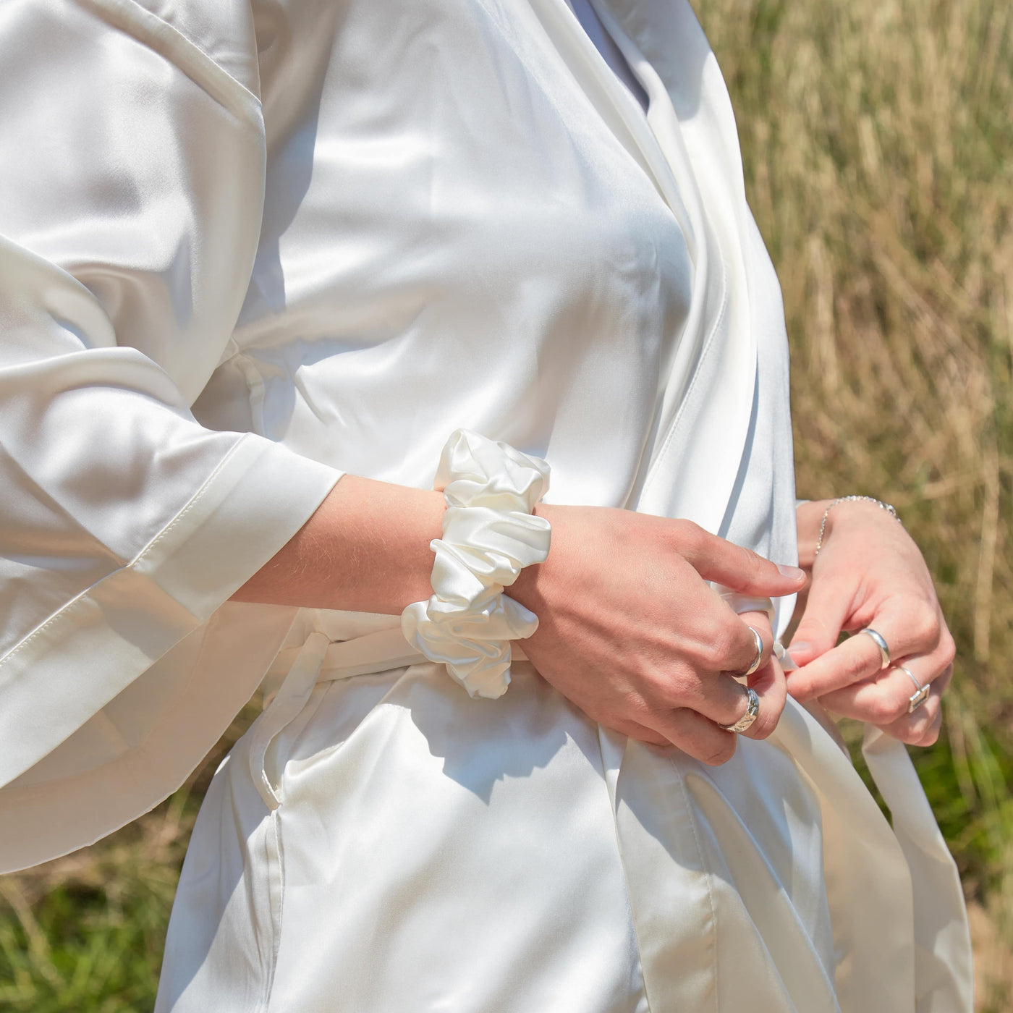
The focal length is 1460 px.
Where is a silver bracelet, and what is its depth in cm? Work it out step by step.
Pixel: (845, 501)
Endpoints: (820, 529), (888, 503)
Span in the image = √((888 - 820)² + (529 - 503)²) = 73 px
True span ≈ 4.0 cm
Depth = focal length × true span / span in the image = 1460 × 4.0 / 73 = 80.0 cm
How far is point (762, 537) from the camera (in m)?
0.69
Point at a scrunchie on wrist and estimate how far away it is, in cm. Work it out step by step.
Pixel: (480, 561)
Endpoints: (470, 695), (496, 442)
Span in the image = √((496 - 470)² + (695 - 442)²) = 254 px
True span ≈ 10.1 cm
Depth = focal length × true span / span in the image = 1460 × 10.1 / 254 = 58.1 cm
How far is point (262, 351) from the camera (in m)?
0.63
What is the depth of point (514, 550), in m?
0.57
